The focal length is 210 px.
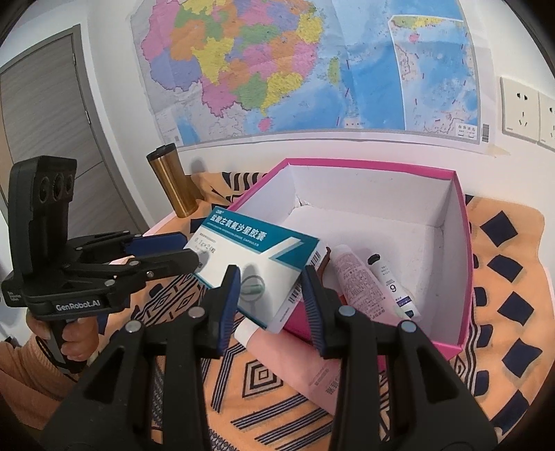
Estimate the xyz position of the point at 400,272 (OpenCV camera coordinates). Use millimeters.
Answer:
(176, 73, 241)

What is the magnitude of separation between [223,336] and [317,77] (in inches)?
14.57

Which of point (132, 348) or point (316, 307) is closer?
point (132, 348)

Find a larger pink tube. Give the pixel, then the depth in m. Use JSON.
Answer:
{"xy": [295, 361], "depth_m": 0.179}

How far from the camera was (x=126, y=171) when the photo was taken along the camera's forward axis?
1191 mm

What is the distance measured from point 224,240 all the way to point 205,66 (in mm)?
460

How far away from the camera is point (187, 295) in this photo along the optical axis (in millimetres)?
317

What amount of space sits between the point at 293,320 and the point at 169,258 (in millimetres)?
126

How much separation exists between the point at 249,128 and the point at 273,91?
0.364ft

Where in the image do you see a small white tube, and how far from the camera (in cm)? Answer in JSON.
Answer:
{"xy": [395, 288], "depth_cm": 20.0}

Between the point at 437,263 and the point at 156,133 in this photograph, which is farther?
the point at 156,133

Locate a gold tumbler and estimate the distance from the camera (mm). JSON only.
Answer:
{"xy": [173, 180], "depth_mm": 503}

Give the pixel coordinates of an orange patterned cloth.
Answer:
(503, 278)

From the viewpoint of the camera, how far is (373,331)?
0.203 feet

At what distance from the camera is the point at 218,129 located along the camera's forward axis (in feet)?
1.65

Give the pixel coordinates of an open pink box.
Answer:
(461,264)

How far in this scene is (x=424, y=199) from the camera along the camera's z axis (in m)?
0.26

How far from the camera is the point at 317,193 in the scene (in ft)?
1.26

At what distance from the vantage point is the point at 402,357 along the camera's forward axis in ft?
0.16

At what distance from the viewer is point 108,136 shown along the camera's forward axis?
1.04 metres

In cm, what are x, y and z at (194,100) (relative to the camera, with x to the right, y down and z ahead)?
(-20.2, -31.8, 48.9)

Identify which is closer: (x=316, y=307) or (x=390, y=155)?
(x=316, y=307)
